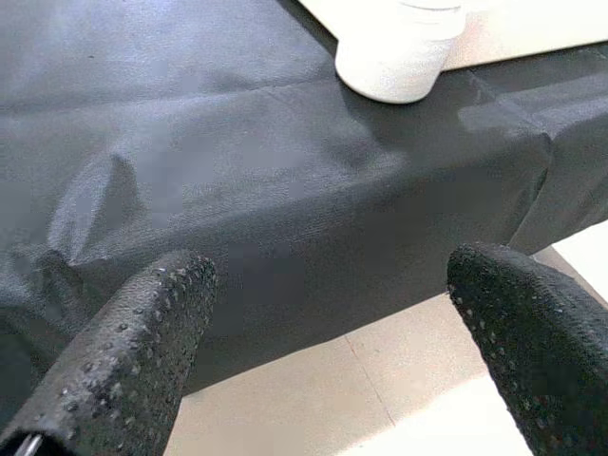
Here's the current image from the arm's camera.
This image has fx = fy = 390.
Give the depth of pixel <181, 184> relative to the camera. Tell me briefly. Measured from the camera, pixel <181, 184> is 185 millimetres away.
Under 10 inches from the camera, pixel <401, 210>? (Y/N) Y
